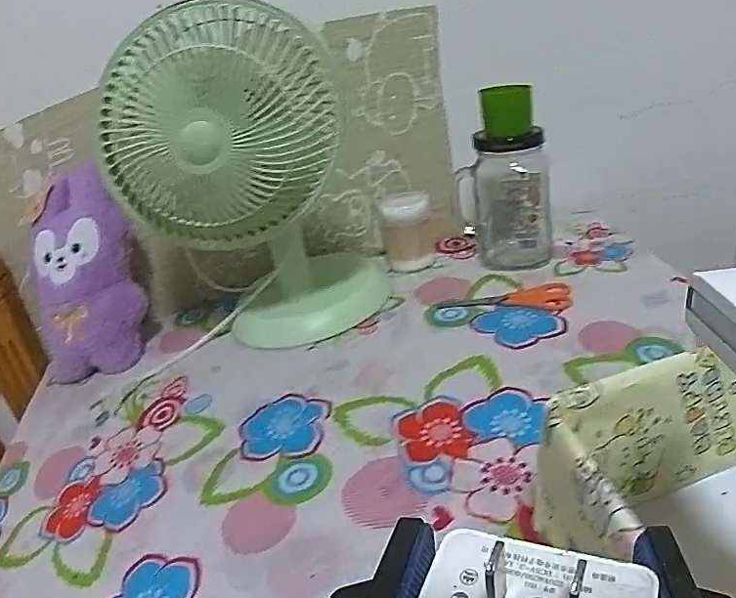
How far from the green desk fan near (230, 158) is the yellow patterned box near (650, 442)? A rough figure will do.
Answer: 36 cm
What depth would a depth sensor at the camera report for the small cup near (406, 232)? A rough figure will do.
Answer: 64 cm
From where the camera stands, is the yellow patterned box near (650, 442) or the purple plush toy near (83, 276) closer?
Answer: the yellow patterned box
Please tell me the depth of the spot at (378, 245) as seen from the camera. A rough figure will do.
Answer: 73 cm
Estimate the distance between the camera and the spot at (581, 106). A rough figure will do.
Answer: 69 cm
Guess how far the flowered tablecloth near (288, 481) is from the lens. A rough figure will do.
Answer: 40 cm
